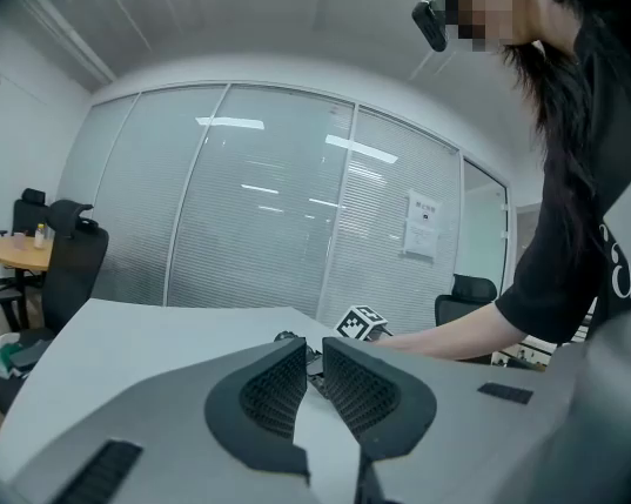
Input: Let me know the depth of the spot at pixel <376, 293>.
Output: 119.0cm
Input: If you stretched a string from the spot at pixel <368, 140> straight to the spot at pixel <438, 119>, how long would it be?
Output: 94.5cm
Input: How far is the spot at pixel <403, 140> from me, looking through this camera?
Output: 123.9cm
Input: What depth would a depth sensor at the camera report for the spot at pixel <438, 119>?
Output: 130.6cm
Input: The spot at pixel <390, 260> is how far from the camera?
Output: 120.6cm
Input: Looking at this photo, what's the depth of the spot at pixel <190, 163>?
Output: 102.2cm
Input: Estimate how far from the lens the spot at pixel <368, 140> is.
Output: 119.8cm
